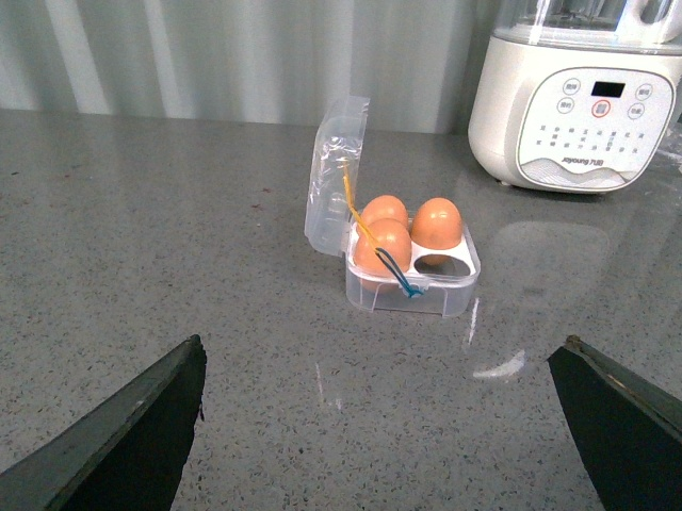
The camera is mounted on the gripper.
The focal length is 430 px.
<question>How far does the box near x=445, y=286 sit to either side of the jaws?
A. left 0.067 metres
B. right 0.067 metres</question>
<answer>B</answer>
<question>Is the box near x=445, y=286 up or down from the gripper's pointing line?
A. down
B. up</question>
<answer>A</answer>
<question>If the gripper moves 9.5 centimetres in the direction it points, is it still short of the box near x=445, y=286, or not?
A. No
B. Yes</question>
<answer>B</answer>
